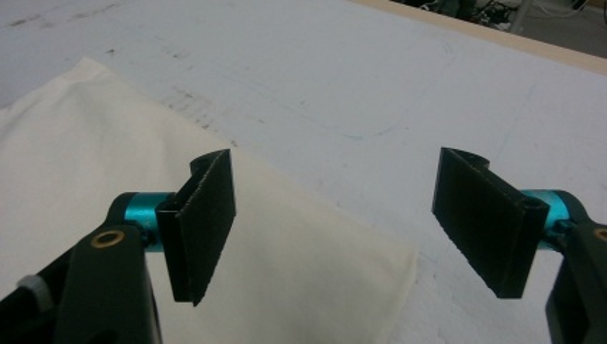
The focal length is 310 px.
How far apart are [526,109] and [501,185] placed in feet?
0.71

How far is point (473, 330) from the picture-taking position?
147 millimetres

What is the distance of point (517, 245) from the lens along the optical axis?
0.237 ft

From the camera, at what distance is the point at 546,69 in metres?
0.28

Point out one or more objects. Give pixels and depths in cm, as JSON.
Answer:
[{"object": "cloth", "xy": [108, 178], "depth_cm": 21.3}]

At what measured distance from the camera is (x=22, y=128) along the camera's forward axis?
254 mm

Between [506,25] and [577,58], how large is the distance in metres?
1.63

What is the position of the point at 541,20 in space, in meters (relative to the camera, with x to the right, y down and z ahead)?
(1.283, -0.810, 1.659)

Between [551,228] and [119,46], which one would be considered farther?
[119,46]

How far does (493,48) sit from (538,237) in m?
0.30

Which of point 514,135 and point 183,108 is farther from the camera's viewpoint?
point 183,108

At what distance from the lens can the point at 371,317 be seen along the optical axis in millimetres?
152

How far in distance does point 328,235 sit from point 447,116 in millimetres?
142

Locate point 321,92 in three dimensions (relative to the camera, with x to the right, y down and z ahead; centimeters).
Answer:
(1.6, -6.8, 26.9)

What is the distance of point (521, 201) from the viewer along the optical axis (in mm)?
72

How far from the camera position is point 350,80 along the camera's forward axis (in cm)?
27.8

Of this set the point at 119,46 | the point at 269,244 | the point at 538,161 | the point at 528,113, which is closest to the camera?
the point at 269,244

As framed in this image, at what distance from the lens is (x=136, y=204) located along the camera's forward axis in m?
0.08
